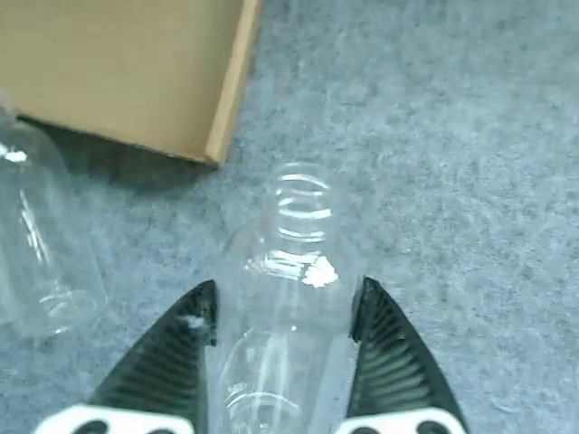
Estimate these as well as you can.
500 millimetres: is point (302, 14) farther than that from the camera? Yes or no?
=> No.
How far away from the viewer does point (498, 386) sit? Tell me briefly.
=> Roughly 234 millimetres.
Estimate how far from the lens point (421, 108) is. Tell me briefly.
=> About 228 millimetres.
